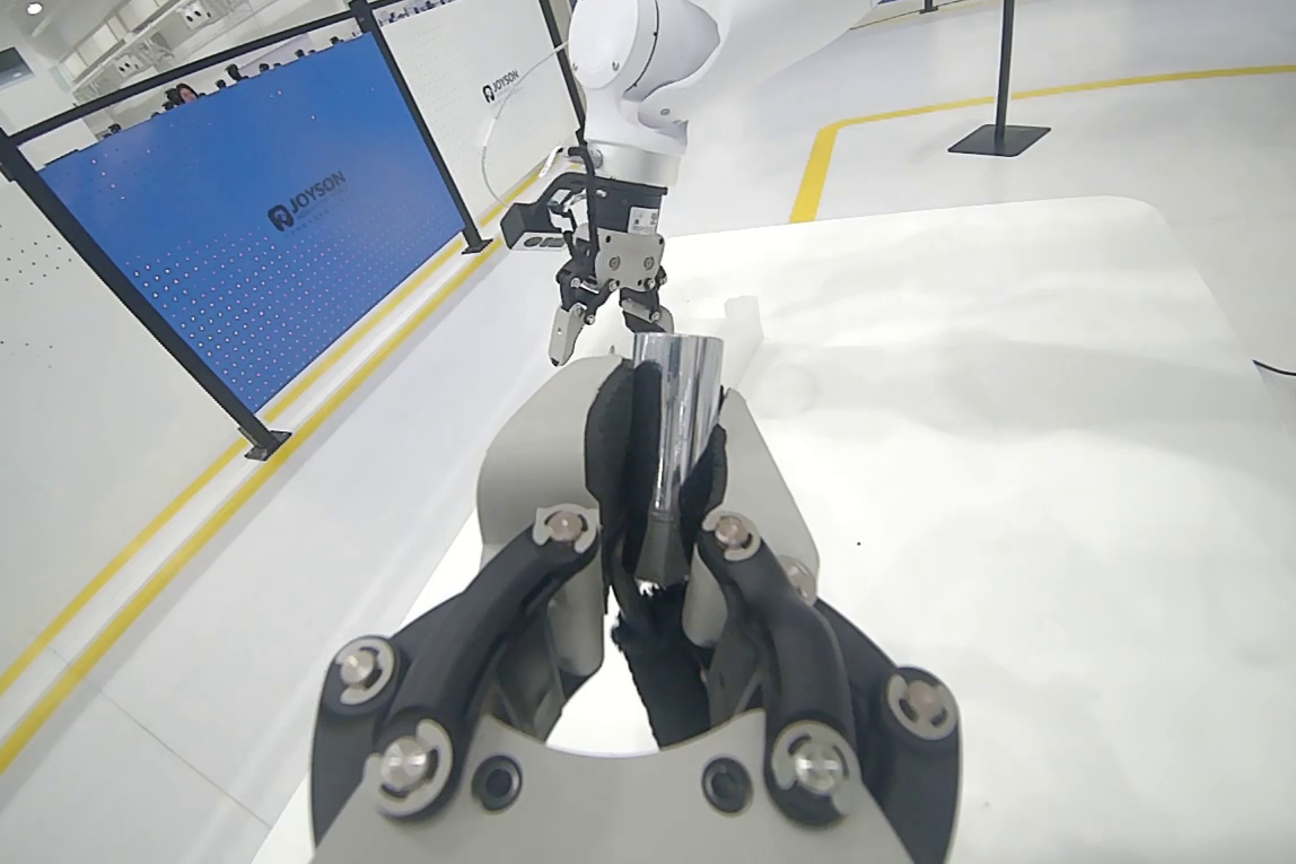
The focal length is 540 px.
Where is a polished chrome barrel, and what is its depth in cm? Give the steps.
Position in the image: (677, 371)
Opposite edges: (678, 334), (678, 583)
Span in pixels = 583 - 334 = 249 px
Actual span ≈ 5.0 cm
Depth = focal length × actual span / span in pixels = 540 × 5.0 / 249 = 10.8 cm
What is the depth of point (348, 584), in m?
1.33
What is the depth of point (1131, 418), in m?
0.37
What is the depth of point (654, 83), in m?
0.37
